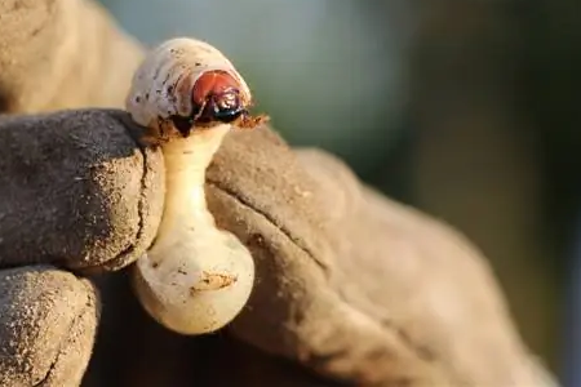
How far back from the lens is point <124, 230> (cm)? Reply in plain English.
Relative to the camera, point <124, 230> sits at a depth of 25.3 centimeters.
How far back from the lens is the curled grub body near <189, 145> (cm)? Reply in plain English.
Relative to the camera, the curled grub body near <189, 145> sits at a depth of 25.9 centimeters.
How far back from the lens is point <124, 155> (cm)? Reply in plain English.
Relative to the camera, point <124, 155> sits at a depth of 25.4 centimeters.
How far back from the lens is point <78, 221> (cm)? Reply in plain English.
Relative to the camera, point <78, 221> sits at a depth of 25.6 centimeters.
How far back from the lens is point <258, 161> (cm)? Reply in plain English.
Relative to the camera, point <258, 161> sits at a depth of 27.2 centimeters.
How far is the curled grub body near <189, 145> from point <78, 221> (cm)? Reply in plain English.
The distance separating the curled grub body near <189, 145> and point <78, 221> is roughly 2.0 centimeters.
